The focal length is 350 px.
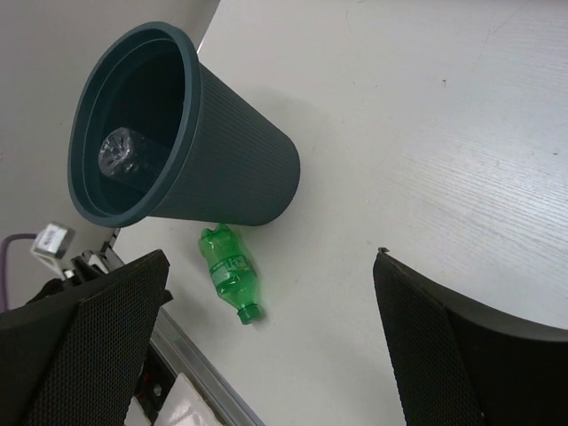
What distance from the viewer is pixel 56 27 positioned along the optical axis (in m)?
0.593

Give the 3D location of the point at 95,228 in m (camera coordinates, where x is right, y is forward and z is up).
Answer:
(-0.457, 0.834, -0.025)

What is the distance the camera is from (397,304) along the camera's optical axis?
4.60 inches

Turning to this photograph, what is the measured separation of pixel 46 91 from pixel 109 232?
1.176ft

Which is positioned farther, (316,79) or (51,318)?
(316,79)

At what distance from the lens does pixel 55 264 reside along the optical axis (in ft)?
1.389

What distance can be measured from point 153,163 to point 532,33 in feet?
1.508

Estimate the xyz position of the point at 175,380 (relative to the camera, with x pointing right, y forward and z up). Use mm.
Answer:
(-192, 607, -285)

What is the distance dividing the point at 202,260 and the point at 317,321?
24.7 centimetres

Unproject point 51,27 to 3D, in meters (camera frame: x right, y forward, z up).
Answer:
(-0.399, 0.588, 0.326)

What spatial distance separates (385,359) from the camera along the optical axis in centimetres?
42.1

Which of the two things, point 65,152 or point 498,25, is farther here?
point 65,152

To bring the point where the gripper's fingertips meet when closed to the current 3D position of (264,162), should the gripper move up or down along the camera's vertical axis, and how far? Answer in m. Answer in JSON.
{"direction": "up", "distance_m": 0.088}

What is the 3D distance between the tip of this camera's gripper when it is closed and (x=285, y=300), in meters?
0.379

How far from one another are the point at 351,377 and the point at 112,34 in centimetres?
72.8

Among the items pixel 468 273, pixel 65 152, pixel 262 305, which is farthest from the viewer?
pixel 65 152

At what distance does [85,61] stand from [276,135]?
0.438 meters

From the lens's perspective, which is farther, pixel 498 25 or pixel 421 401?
pixel 498 25

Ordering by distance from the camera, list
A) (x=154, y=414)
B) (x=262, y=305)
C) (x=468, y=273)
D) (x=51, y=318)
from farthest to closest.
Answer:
(x=154, y=414), (x=262, y=305), (x=468, y=273), (x=51, y=318)

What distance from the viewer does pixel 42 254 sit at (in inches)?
16.37

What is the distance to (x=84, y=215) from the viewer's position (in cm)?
39.2

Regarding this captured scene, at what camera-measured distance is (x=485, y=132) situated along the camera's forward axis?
1.307ft

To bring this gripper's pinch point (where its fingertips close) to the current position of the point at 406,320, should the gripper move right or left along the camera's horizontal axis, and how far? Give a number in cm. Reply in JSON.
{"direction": "right", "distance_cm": 4.4}

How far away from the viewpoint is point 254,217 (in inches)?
19.73

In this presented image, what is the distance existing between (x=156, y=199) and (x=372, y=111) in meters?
0.317

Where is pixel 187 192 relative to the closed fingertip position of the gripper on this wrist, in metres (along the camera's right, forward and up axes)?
(-0.091, 0.202, 0.043)

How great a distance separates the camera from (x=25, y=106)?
0.613 metres
